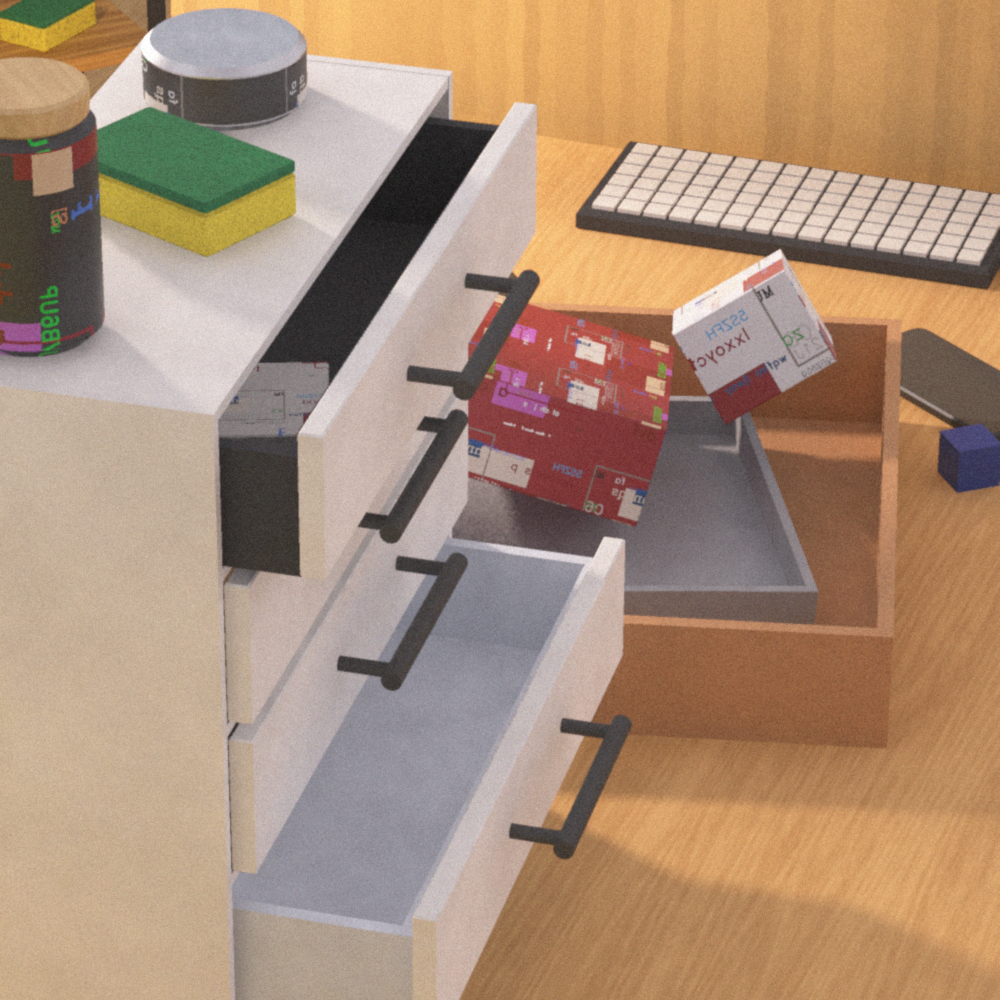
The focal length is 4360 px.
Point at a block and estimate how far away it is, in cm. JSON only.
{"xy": [969, 458], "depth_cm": 276.8}
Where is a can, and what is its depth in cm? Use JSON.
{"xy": [225, 68], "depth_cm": 220.8}
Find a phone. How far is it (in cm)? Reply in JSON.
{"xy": [949, 381], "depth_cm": 289.3}
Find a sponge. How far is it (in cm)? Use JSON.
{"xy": [190, 182], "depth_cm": 210.1}
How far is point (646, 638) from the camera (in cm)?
249.3
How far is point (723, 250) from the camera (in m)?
3.082
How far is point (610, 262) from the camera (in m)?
3.065
